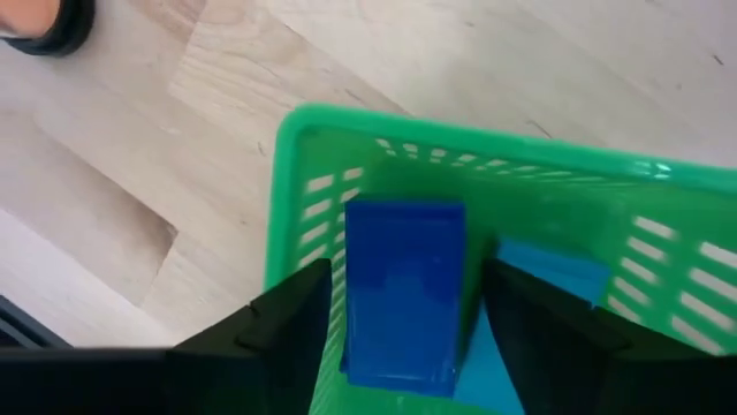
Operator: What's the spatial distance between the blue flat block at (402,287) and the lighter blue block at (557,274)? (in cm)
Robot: 5.2 cm.
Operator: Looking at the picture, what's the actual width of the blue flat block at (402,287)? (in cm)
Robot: 3.3 cm.
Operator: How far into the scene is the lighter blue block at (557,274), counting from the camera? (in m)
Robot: 0.119 m.
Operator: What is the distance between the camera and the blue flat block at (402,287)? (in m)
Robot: 0.109 m.
